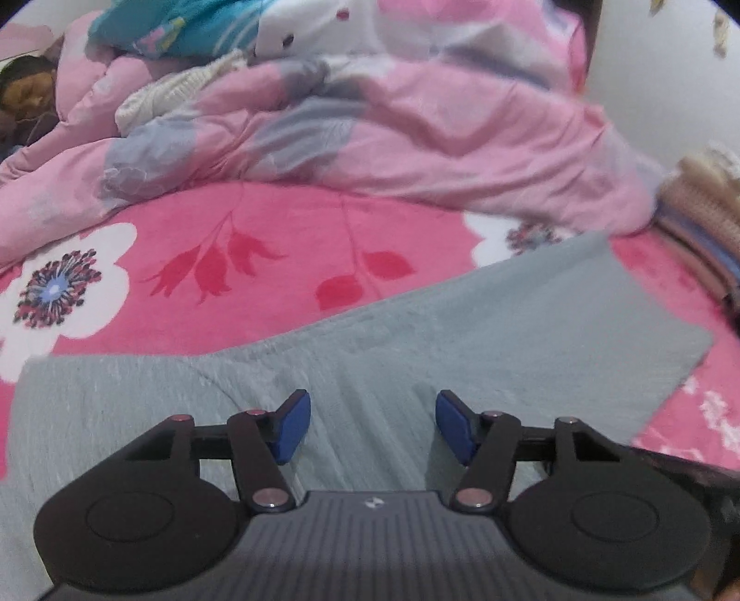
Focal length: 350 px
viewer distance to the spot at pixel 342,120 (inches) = 17.0
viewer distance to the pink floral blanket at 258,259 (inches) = 13.1
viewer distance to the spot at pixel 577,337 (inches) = 11.4
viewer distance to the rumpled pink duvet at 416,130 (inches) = 17.6
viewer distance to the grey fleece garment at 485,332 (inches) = 11.0
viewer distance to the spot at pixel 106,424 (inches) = 6.1
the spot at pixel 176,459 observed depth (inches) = 2.7
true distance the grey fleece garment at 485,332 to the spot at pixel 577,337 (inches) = 4.0
